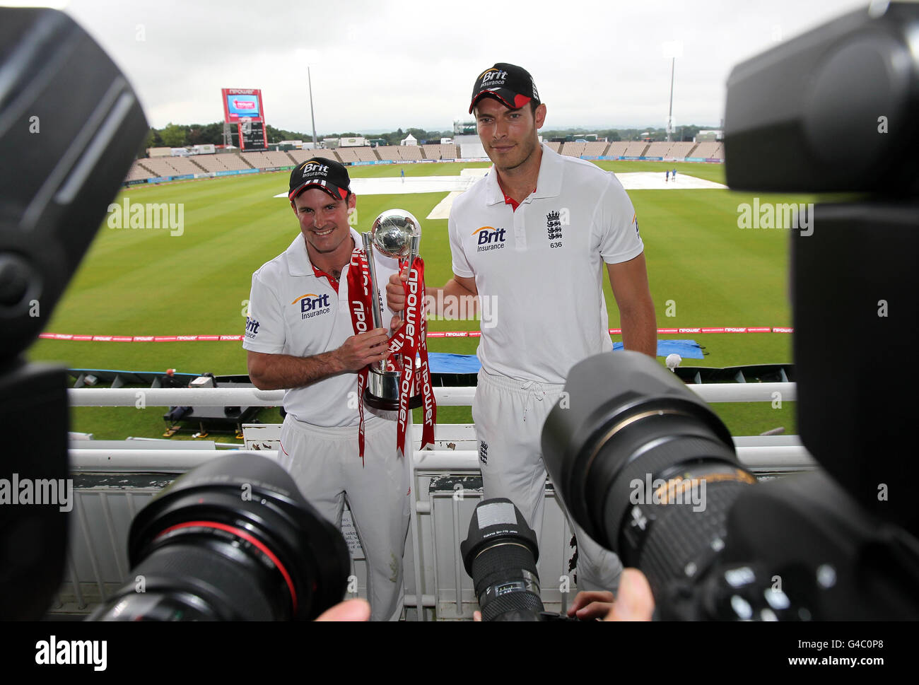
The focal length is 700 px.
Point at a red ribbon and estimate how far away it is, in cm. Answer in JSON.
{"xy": [360, 321], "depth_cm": 189.8}
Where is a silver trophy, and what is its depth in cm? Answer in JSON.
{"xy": [395, 247], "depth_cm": 181.4}
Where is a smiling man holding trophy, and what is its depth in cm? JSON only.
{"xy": [334, 370], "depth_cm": 187.7}
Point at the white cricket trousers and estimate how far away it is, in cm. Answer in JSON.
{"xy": [526, 465], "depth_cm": 186.6}
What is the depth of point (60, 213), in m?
0.678
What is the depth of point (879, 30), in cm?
65.5
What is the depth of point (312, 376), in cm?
189.1
